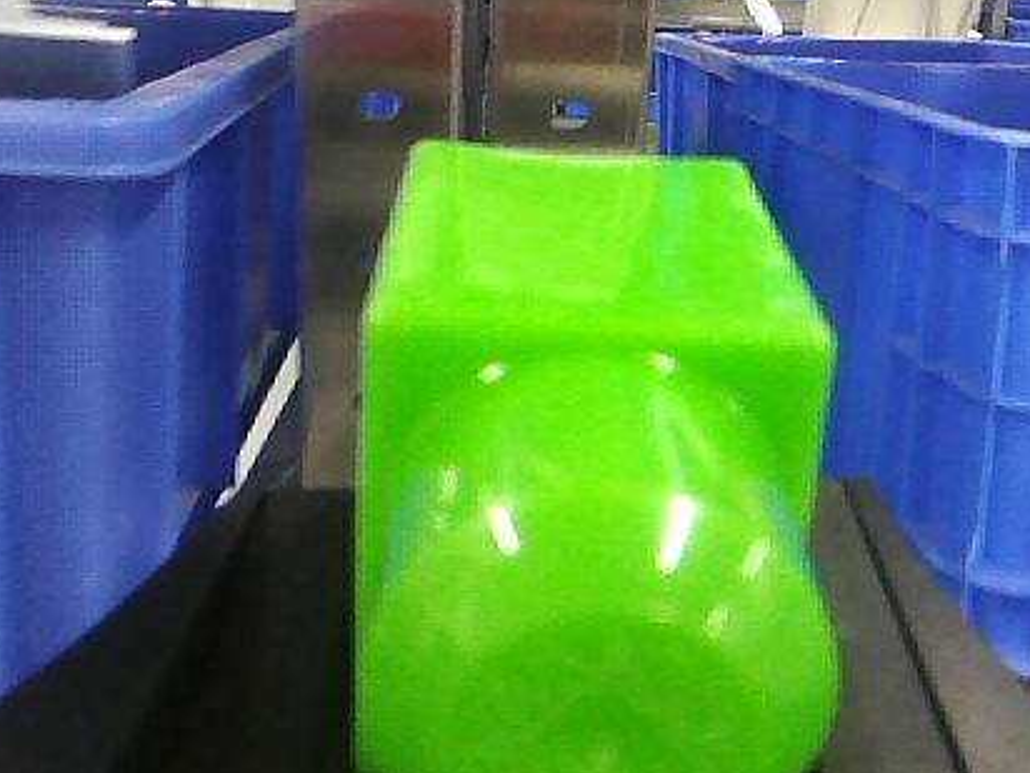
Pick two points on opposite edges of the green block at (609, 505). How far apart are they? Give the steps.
Physical size ≈ 3.3 cm
Endpoints: (356, 505), (813, 505)
Size in the image = 813 - 356 = 457 px
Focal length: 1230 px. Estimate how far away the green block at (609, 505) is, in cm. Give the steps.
Depth = focal length × physical size / size in the image = 1230 × 3.3 / 457 = 8.9 cm
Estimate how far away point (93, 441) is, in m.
0.297
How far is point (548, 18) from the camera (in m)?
0.351
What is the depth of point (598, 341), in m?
0.085
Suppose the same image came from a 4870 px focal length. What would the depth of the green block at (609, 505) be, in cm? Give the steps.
Depth = focal length × physical size / size in the image = 4870 × 3.3 / 457 = 35.2 cm
